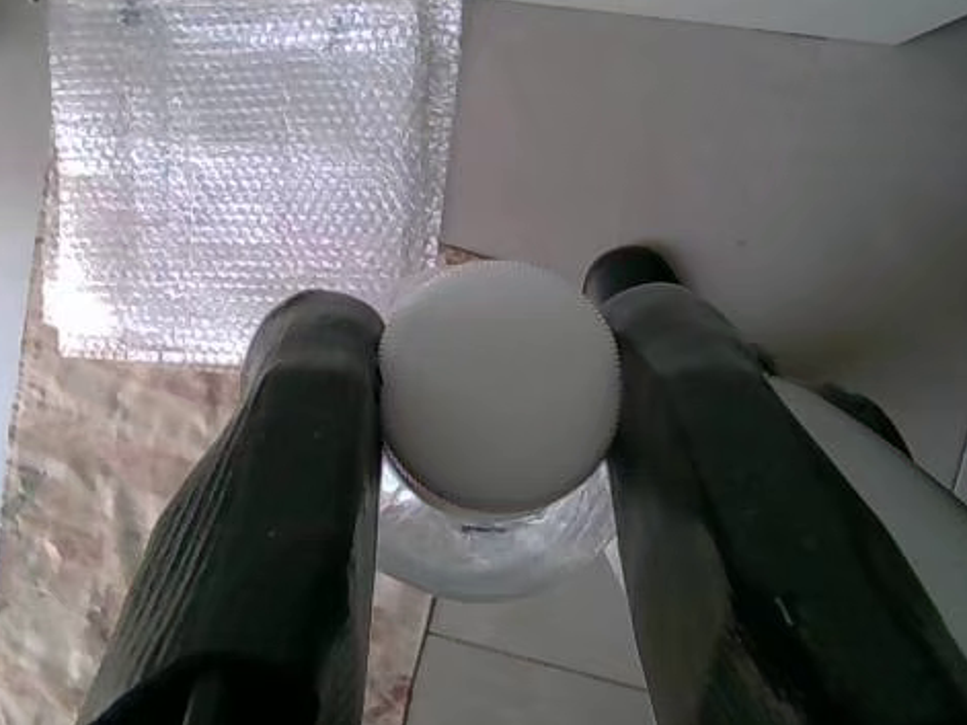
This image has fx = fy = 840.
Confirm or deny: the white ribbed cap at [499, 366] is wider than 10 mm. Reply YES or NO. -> YES.
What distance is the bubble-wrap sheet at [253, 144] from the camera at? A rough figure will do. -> Around 64 cm.
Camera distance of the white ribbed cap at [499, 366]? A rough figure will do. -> Around 9 cm.
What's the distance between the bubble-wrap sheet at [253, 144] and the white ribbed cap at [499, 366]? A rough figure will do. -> Around 58 cm.
